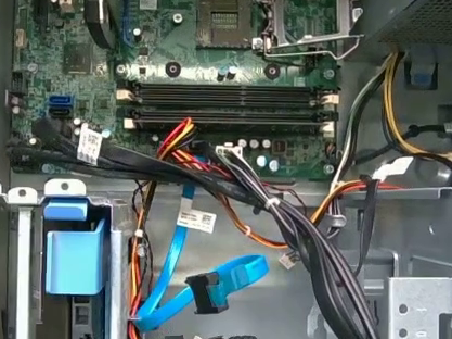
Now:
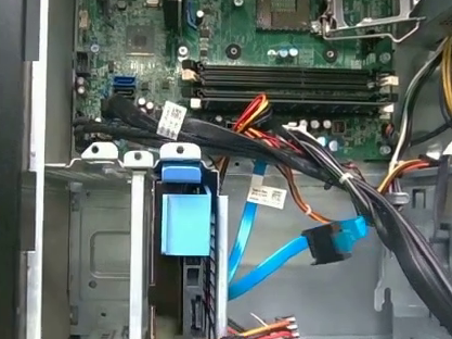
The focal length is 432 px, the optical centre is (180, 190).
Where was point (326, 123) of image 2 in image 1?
[266, 142]
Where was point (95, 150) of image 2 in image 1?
out of view
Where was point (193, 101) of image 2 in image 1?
[126, 122]
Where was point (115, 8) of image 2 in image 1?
[52, 26]
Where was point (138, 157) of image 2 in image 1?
[22, 193]
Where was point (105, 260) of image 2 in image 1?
hidden
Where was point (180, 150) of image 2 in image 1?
[65, 187]
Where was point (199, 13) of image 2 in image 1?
[136, 31]
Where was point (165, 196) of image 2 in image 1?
[50, 233]
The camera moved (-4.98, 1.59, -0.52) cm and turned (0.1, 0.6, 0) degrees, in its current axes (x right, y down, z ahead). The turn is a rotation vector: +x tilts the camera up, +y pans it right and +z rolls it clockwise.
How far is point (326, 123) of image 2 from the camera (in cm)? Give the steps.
In image 1: (266, 142)
Lens distortion: small
Corrected for the turn = (266, 142) rotated by (-0.1, -0.6, 0) degrees = (261, 143)
Disparity in x = 261 - 326 = -65 px
Pixels from centre = 261 - 180 = 81 px
Depth = (focal length · move right - pixels from centre · move ahead) / disparity = (432 · (-4.98) - 81 · (-0.52)) / (-65) = (-2151.36 - (-42.12)) / (-65) = -2109.24 / (-65) = 32.4 cm
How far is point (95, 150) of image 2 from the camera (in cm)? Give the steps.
In image 1: out of view, so can't triangulate
Depth ≈ 18.8 cm
